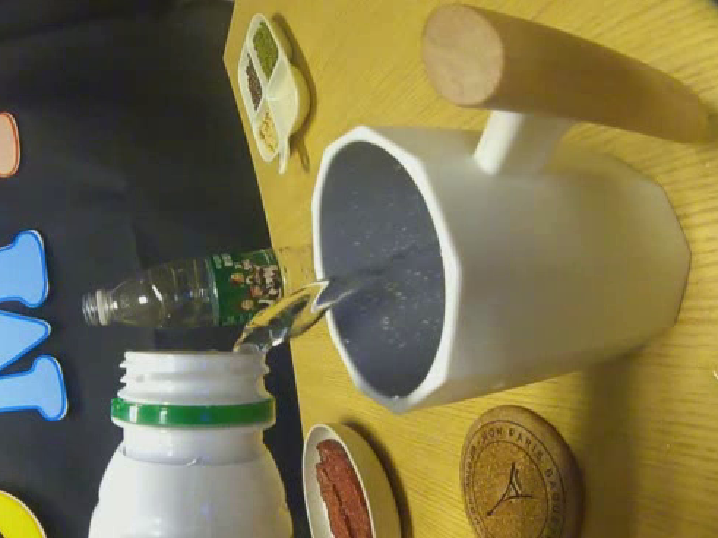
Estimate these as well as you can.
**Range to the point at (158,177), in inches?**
27.2 inches.

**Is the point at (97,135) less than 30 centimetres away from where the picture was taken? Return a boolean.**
False

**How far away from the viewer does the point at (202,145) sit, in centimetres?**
72.7 centimetres.

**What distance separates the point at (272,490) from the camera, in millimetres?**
95 millimetres.

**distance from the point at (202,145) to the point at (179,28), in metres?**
0.321 metres.

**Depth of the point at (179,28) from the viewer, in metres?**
0.774 metres.

